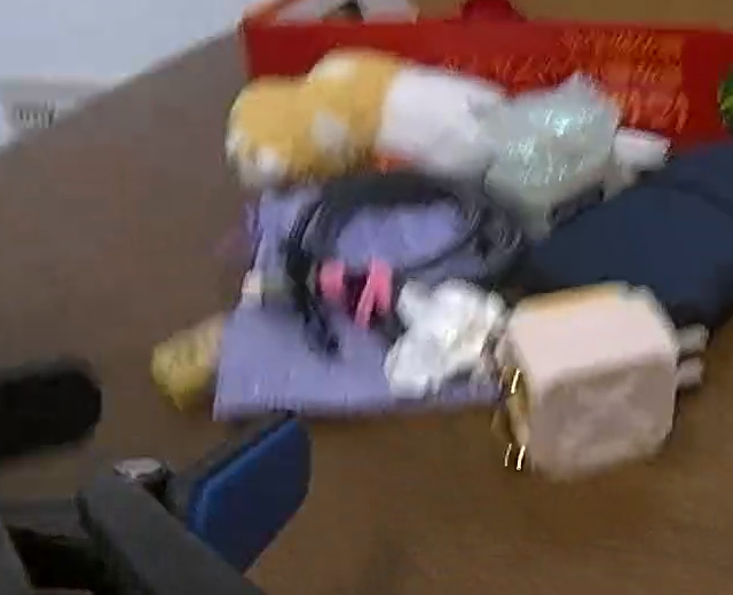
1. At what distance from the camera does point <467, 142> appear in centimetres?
36.5 cm
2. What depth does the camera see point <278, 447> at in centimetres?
12.9 cm
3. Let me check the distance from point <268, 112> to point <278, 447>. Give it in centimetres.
26.9 cm
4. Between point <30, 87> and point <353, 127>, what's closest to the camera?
Point <353, 127>
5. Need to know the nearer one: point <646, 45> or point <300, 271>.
Point <300, 271>
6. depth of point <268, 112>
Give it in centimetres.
37.5 cm
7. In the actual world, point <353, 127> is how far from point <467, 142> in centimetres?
5.4 cm
